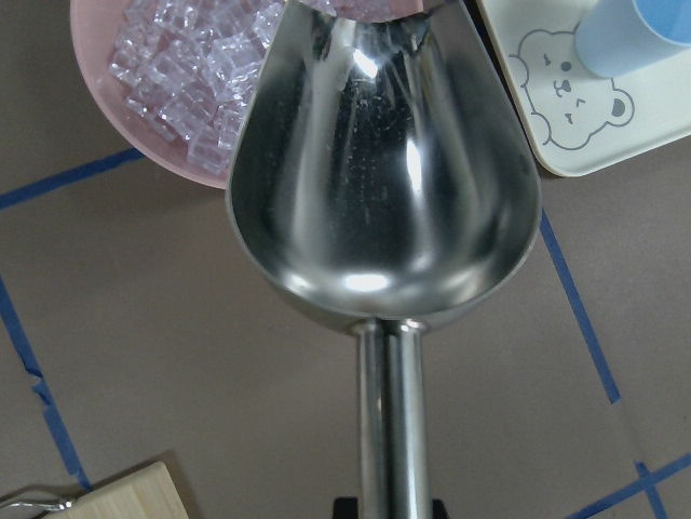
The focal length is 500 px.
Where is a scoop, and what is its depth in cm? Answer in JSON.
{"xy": [384, 188], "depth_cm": 17.3}
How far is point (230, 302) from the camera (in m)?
0.373
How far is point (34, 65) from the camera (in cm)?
36.0
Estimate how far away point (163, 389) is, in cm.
36.4
